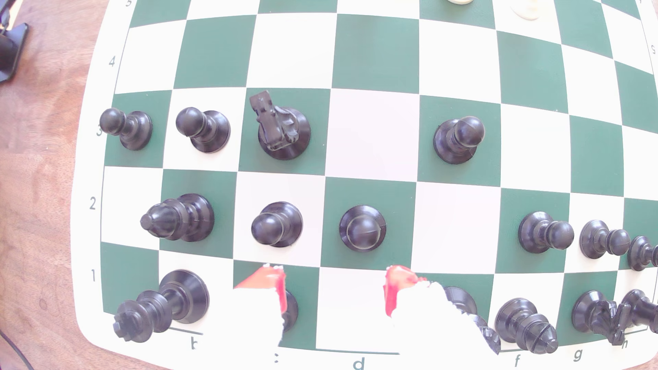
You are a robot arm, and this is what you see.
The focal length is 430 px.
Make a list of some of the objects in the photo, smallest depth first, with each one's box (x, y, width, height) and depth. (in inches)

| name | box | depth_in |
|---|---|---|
| black chess pawn | [339, 205, 47, 47] | 5.6 |
| black chess pawn | [251, 201, 52, 46] | 5.6 |
| black chess pawn | [249, 90, 62, 70] | 5.7 |
| black chess pawn | [620, 289, 38, 44] | 5.8 |
| black chess pawn | [140, 194, 75, 48] | 6.0 |
| black chess pawn | [495, 298, 63, 56] | 6.1 |
| black chess pawn | [433, 116, 52, 48] | 6.1 |
| black chess pawn | [572, 290, 59, 56] | 6.2 |
| black chess pawn | [580, 220, 51, 39] | 6.3 |
| black chess pawn | [518, 211, 56, 43] | 6.3 |
| black chess pawn | [175, 107, 56, 46] | 6.3 |
| black chess pawn | [626, 236, 32, 35] | 6.3 |
| green and white chessboard | [71, 0, 587, 370] | 6.4 |
| black chess pawn | [113, 270, 96, 73] | 6.4 |
| black chess pawn | [99, 108, 54, 42] | 6.4 |
| black chess pawn | [282, 290, 16, 43] | 6.7 |

